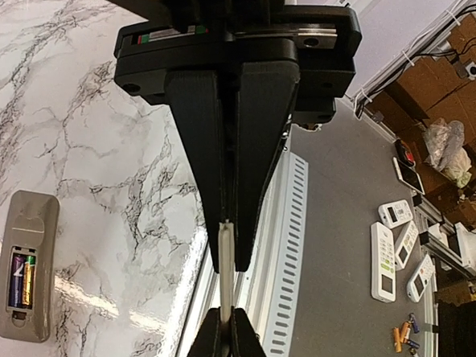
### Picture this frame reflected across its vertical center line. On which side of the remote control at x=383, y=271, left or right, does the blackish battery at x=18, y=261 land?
right

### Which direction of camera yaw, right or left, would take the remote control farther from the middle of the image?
left

